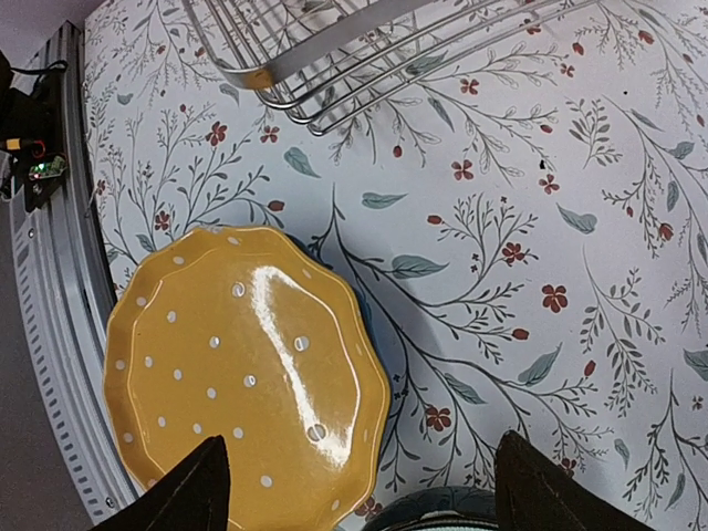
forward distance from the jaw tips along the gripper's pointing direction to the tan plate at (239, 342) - 0.102 metres
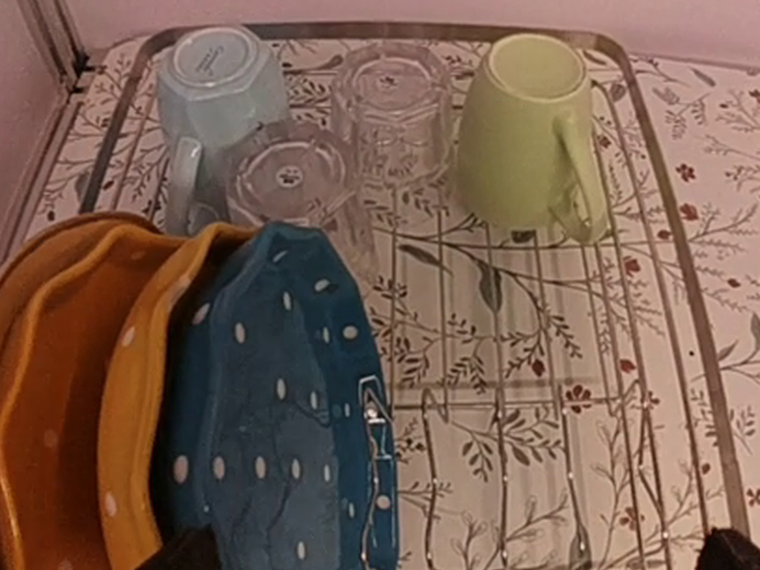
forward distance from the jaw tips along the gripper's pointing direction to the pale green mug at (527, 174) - 0.275 metres
